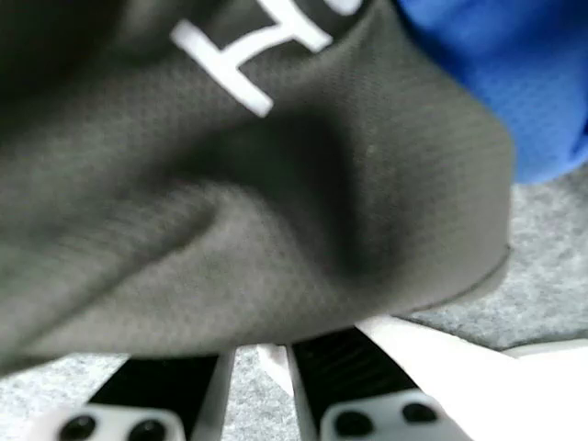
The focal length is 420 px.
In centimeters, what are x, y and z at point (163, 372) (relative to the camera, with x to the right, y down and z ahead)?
(-2.4, 3.2, 8.6)

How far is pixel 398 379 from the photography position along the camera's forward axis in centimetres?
8.3

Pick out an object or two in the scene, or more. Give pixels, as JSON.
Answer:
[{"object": "black shirt", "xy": [229, 185]}]

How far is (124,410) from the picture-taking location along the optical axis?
7.4cm

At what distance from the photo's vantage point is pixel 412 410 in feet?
0.248

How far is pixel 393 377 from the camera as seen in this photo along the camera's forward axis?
0.084 meters

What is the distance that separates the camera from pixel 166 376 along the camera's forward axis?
0.085 metres

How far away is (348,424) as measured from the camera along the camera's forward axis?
2.87 inches

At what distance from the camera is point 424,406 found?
7.5cm

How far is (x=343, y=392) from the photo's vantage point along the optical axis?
0.080 m

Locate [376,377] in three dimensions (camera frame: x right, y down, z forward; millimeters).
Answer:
(19, 32, 84)
